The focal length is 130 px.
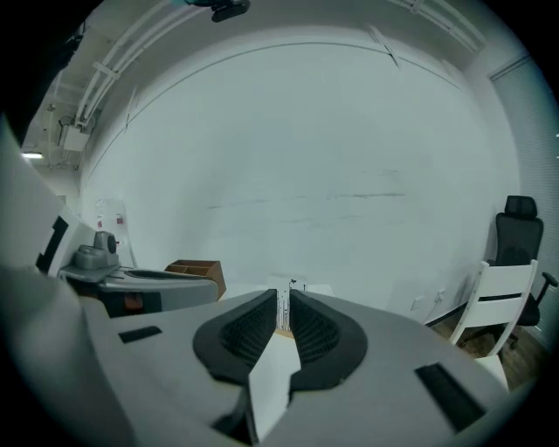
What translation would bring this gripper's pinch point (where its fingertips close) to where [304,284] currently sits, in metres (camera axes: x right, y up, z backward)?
(0.055, -0.072, -0.145)

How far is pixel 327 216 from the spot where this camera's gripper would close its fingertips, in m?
0.535

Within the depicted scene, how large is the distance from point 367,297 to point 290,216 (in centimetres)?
62.2

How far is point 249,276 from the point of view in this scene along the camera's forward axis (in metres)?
0.682

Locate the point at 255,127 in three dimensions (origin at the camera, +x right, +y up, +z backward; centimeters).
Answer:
(-12.9, 48.9, -58.2)

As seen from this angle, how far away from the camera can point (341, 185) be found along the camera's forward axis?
1.841 feet

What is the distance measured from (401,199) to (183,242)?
1.263 meters

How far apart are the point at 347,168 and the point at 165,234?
118.2cm

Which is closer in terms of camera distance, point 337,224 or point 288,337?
point 288,337

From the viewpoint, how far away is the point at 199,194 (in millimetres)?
671

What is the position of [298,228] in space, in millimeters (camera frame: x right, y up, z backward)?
(82, -26, -613)

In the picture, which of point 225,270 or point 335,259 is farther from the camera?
point 225,270

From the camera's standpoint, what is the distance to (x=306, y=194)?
590 millimetres

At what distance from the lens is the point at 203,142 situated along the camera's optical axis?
2.065 feet

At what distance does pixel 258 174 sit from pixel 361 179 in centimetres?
48.5

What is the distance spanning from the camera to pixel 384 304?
589mm

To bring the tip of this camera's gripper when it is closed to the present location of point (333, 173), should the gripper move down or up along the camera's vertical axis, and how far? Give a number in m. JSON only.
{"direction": "up", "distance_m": 0.279}

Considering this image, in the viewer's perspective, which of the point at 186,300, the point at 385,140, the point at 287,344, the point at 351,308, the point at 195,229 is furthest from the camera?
the point at 195,229

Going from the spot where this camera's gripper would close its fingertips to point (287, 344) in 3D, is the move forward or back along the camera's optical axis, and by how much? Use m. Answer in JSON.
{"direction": "forward", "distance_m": 0.117}

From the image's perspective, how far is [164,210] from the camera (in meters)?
0.730

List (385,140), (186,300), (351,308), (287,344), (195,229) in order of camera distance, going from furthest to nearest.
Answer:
(195,229) > (385,140) > (287,344) > (186,300) > (351,308)

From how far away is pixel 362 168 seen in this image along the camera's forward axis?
1.756 feet

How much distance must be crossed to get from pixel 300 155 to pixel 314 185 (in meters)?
0.155

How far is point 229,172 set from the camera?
2.069 ft

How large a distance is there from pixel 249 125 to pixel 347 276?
92.7 cm

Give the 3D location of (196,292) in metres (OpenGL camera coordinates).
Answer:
(-0.073, -0.061, -0.095)

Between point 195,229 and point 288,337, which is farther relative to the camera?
point 195,229
